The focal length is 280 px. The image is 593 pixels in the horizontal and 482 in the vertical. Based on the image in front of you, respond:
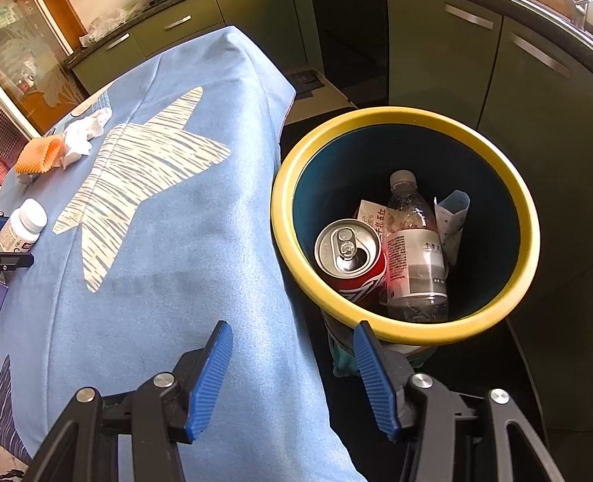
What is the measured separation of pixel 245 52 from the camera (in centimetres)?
29.6

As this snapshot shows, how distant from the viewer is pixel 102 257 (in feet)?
0.560

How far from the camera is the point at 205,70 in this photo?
0.288 meters

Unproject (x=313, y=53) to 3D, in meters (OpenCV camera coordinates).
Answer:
(0.102, -1.098, 1.335)

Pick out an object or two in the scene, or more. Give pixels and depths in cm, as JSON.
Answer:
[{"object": "yellow-rimmed bin", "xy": [403, 332], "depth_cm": 15.3}]

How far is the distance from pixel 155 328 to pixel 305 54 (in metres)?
1.769

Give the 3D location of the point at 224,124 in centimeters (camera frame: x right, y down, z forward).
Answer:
(-6.1, -10.0, 21.4)

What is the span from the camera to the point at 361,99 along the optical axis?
1098 millimetres

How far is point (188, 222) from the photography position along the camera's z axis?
16.8 centimetres

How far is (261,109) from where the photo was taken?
0.247 meters

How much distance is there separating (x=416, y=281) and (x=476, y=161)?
140 mm

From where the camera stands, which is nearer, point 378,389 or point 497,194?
point 378,389

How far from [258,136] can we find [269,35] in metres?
1.505

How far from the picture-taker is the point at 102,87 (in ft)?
3.612

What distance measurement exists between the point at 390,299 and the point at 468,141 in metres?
0.181

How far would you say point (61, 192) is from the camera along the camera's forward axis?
24.3 centimetres

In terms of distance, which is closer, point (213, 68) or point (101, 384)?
point (101, 384)

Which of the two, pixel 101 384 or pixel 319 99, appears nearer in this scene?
pixel 101 384
